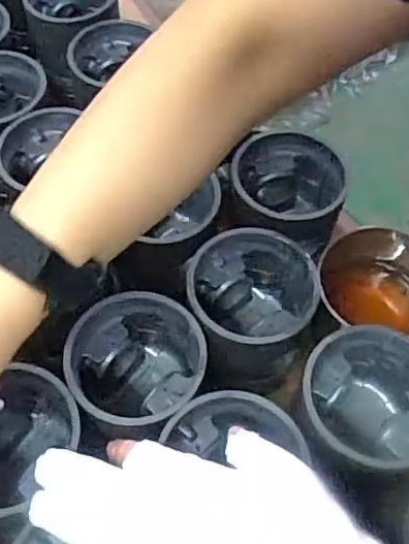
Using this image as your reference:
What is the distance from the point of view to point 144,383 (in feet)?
1.503

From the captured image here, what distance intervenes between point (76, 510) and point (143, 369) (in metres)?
0.145

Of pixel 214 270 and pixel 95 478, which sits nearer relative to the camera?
pixel 95 478

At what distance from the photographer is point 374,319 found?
510 mm

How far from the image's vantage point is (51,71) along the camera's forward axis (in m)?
0.629

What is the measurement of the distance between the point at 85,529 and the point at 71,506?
1.4 cm

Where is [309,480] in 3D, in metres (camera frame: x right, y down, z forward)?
(0.052, 0.105, 0.307)

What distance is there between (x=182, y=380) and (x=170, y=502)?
0.095 metres

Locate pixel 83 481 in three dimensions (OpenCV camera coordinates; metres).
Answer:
(-0.067, 0.115, 0.332)

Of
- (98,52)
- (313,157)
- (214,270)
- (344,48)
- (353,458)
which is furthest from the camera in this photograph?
(98,52)

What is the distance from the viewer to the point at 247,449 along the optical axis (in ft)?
1.103

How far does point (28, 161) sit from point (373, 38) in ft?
1.041

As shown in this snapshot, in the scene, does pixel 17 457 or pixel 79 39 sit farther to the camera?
pixel 79 39

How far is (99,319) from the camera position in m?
0.411

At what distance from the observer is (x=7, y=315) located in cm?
28.9

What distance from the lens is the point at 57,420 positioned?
1.419ft

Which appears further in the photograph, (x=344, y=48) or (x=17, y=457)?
(x=17, y=457)

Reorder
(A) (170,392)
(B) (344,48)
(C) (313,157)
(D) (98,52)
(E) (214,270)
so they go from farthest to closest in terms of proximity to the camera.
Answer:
(D) (98,52) → (C) (313,157) → (E) (214,270) → (A) (170,392) → (B) (344,48)

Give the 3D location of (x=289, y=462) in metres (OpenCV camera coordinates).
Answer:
(0.045, 0.101, 0.323)

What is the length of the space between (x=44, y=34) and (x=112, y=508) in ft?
1.536

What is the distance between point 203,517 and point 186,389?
3.78 inches

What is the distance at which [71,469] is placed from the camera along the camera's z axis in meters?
0.338

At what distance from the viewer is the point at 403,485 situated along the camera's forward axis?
35.9cm
